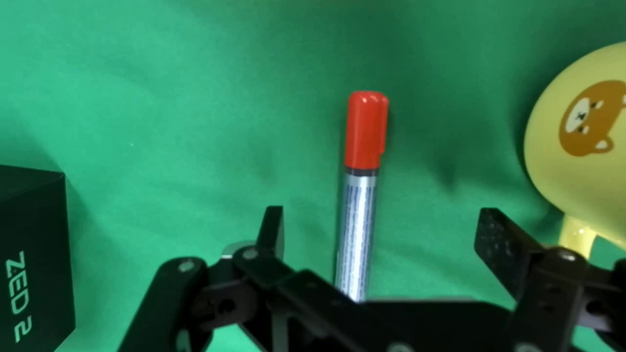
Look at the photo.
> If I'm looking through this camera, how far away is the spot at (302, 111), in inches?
Looks like 7.1 inches.
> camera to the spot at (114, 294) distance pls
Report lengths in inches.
Roughly 8.3 inches.
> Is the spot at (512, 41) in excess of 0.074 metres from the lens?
yes
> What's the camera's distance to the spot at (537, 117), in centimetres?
Maybe 16.8 centimetres.
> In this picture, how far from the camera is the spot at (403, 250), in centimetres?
It's roughly 20.3 centimetres from the lens.
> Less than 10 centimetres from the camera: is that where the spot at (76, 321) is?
no
